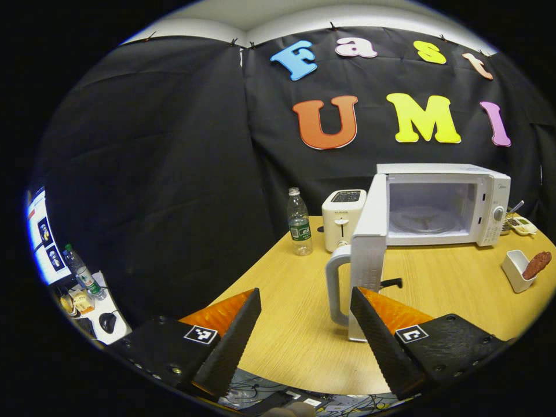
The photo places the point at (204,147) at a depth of 73.1 cm.
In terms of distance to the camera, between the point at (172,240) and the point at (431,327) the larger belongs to the point at (172,240).
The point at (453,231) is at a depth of 35.0 cm.
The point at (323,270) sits 43.2 cm from the camera.
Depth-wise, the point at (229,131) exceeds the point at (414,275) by 47.5 cm.
